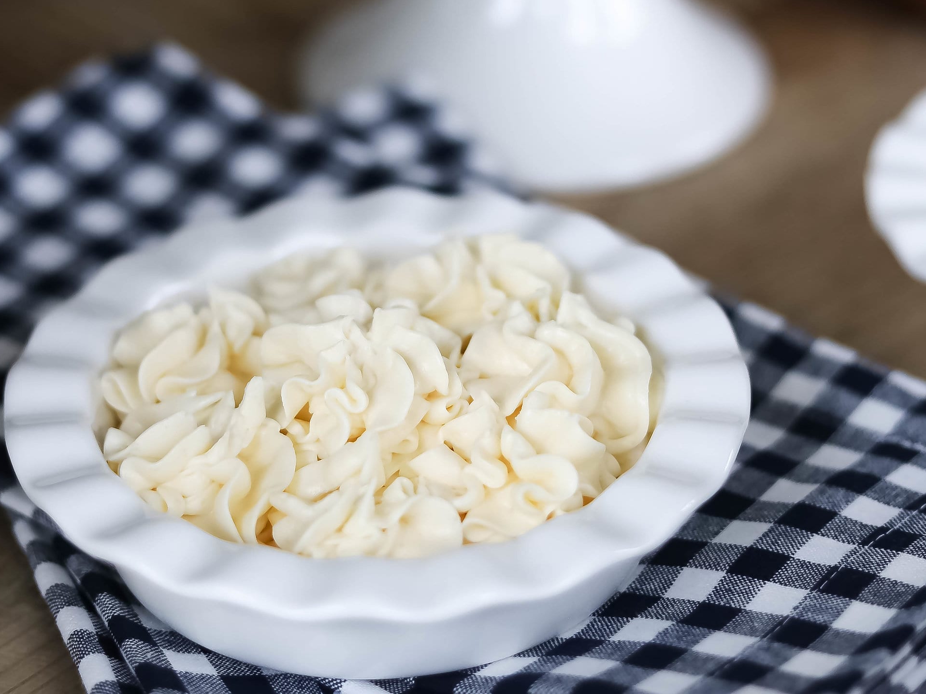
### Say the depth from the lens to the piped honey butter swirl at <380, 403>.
Approx. 41.3 centimeters

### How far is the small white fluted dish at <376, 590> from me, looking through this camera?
Approx. 38.1 centimeters

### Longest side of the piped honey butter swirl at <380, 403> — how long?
Approx. 9.9 centimeters

